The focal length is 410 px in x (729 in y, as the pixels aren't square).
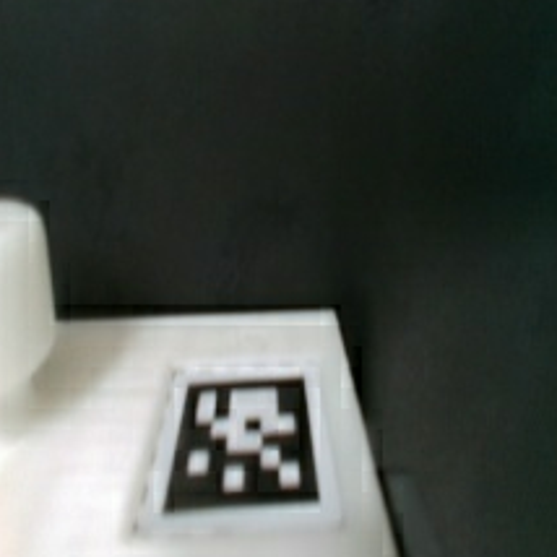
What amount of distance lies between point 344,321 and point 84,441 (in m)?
0.051

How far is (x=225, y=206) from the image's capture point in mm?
81

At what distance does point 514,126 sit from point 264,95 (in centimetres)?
4.9

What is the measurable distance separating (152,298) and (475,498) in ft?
0.257

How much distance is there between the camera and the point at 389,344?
0.088 m

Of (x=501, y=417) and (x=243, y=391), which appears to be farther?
(x=501, y=417)

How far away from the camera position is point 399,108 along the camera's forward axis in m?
0.079

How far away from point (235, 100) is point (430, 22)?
0.121 feet

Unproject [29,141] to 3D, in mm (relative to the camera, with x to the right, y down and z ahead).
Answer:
(-46, -14, 77)

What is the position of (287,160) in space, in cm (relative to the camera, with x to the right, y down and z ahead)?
(0.2, -1.3, 8.0)

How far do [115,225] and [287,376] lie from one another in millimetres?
38

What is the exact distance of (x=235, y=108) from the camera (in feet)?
0.254

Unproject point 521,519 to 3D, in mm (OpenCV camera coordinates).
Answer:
(59, 33, 99)

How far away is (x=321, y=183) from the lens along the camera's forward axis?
3.18 inches

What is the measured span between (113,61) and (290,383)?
46 mm

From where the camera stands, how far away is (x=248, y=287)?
0.278 ft

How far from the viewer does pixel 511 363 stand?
0.090 metres

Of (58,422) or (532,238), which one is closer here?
(58,422)

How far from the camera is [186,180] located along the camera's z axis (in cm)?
8.0

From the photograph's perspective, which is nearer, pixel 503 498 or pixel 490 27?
pixel 490 27

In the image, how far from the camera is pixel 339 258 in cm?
8.4
